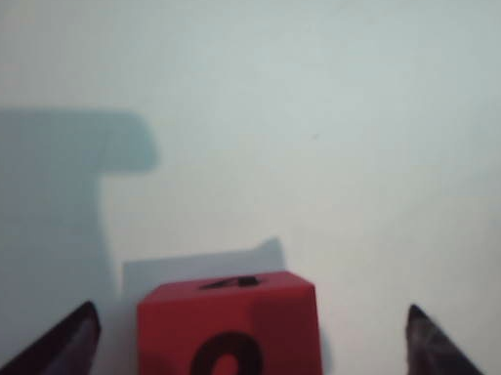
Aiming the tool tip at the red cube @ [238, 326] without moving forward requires 0.6 centimetres left and 2.6 centimetres down.
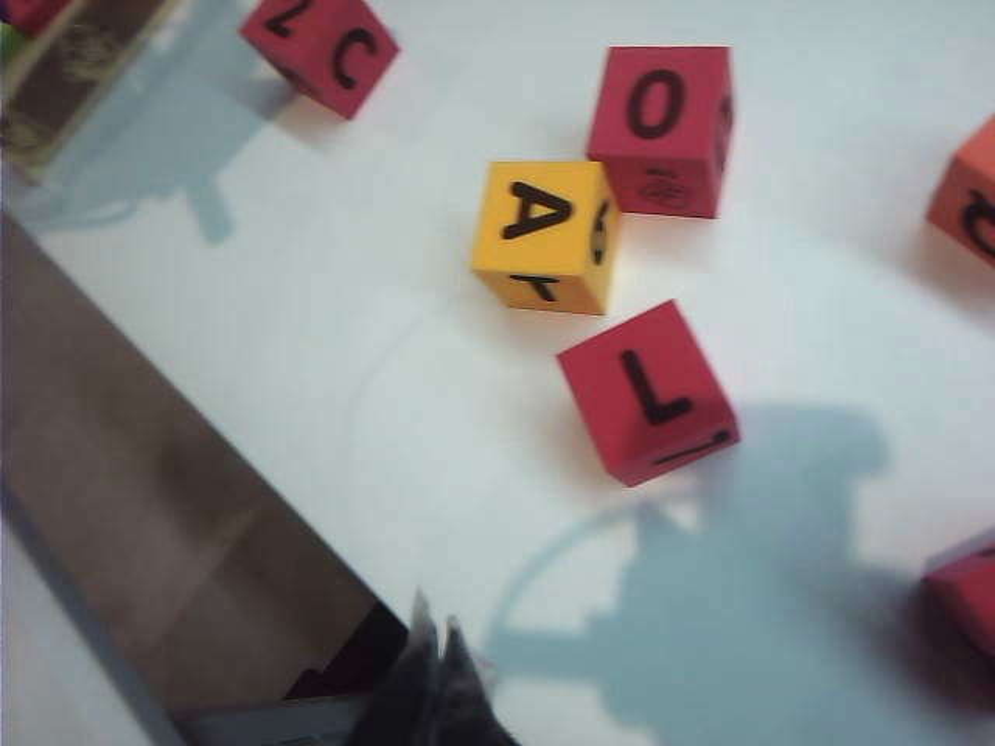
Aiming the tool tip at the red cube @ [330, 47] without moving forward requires 9.0 centimetres left and 3.2 centimetres up.
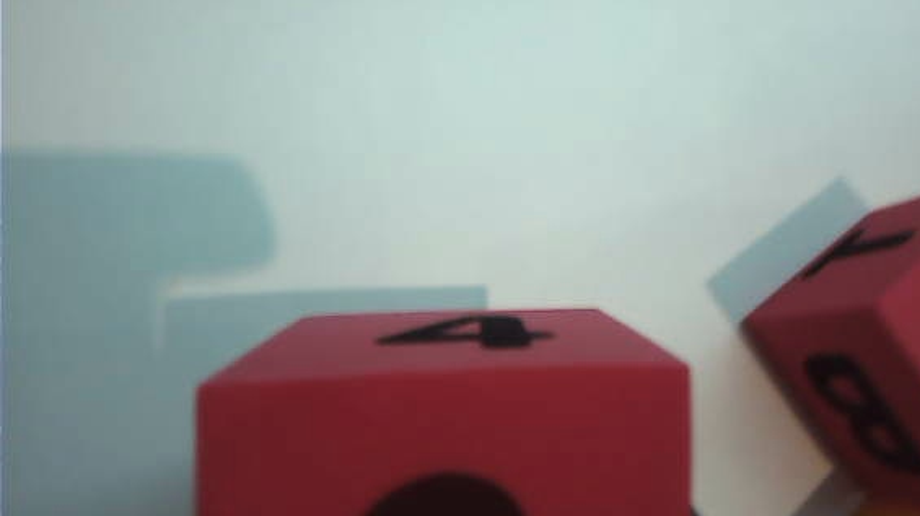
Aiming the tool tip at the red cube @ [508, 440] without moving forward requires 0.7 centimetres right and 1.9 centimetres up.
